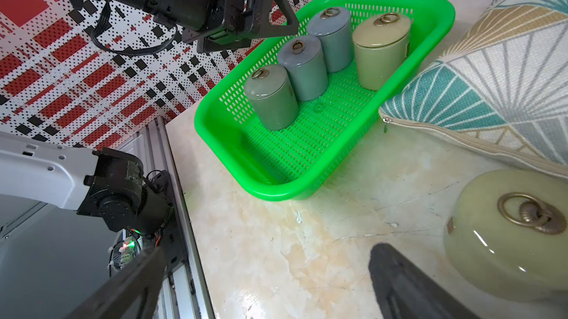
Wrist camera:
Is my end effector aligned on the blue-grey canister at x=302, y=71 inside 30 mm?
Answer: Nope
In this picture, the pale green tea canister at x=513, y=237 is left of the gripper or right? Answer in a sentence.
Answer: The pale green tea canister at x=513, y=237 lies to the gripper's right.
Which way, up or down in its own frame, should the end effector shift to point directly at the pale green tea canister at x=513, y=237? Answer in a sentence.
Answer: For pointing at the pale green tea canister at x=513, y=237, the required vertical shift in the tool frame is down.
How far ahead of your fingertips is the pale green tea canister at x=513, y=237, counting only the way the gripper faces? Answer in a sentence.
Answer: In the pointing direction, the distance still to close between the jaws and the pale green tea canister at x=513, y=237 is 50 mm.
